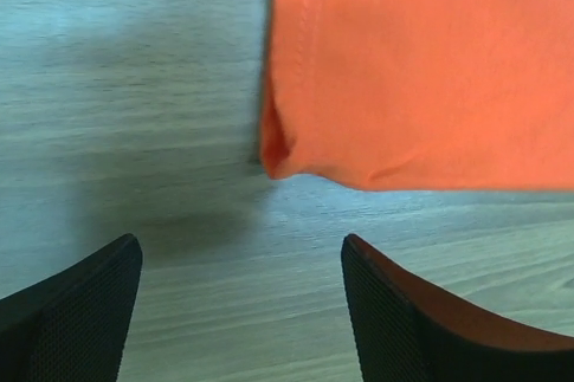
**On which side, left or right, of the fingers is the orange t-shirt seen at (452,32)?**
Right.

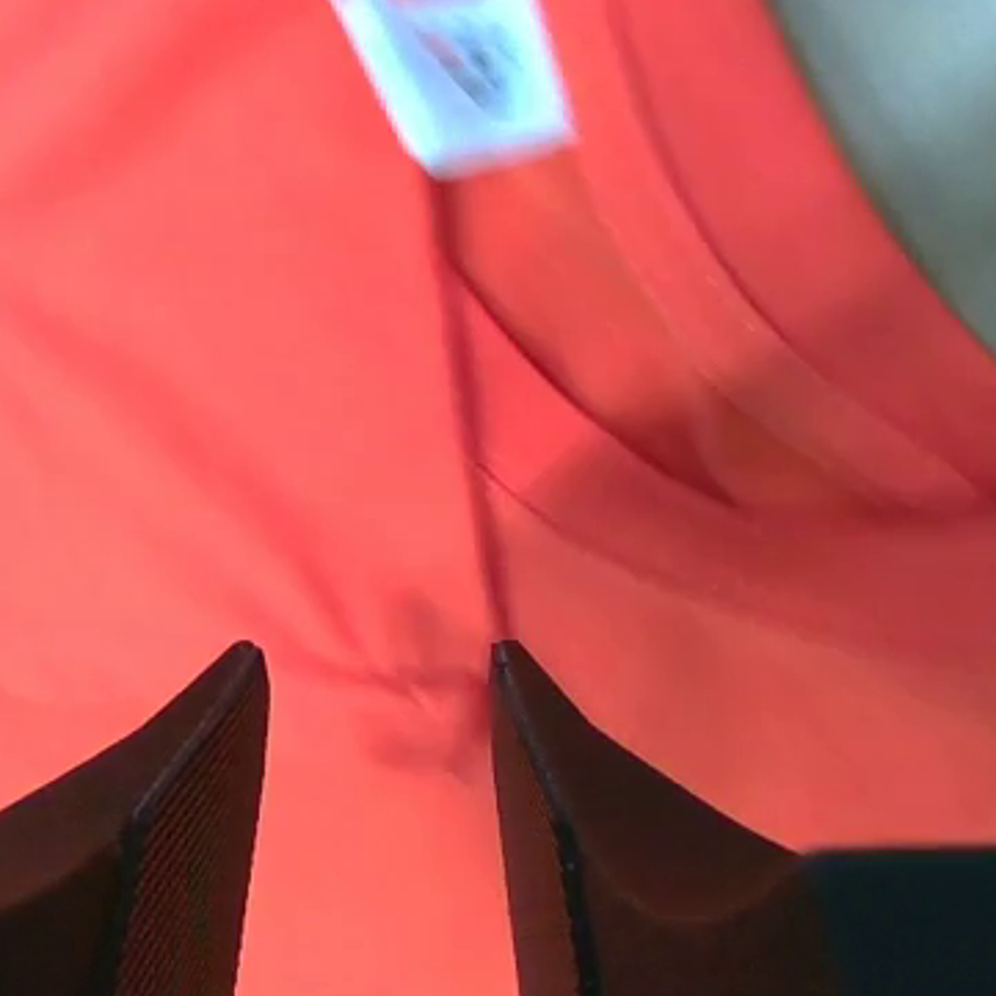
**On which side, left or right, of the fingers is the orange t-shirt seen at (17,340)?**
Left.

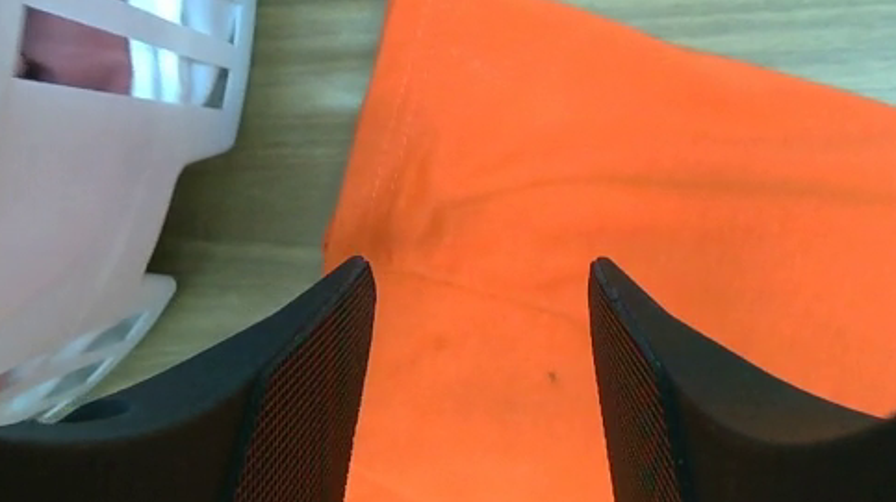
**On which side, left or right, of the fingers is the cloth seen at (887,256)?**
Right.

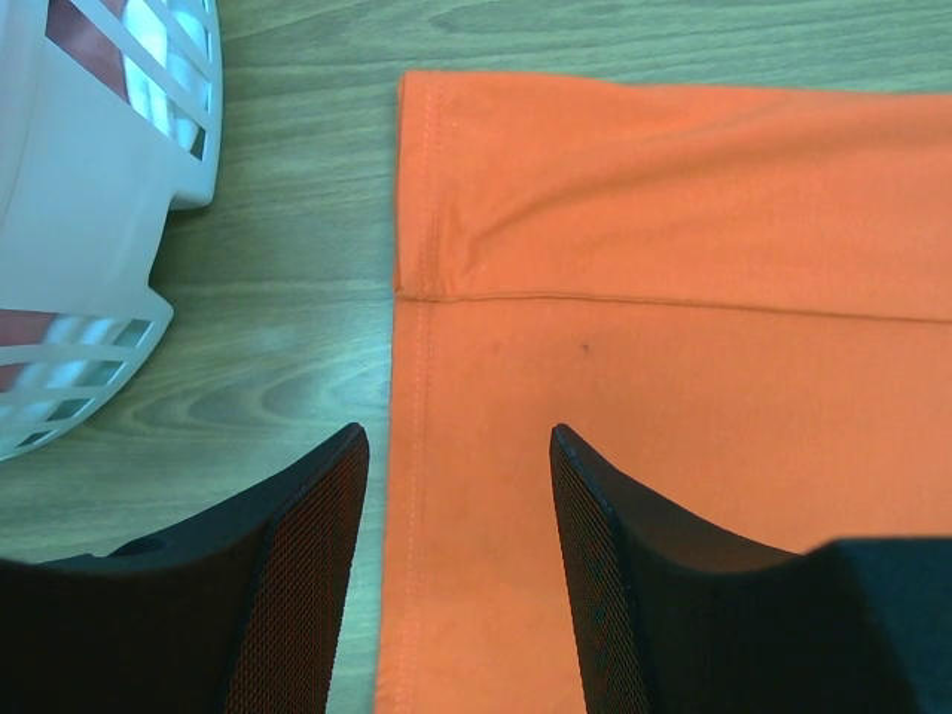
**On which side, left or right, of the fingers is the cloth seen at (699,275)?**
Right.

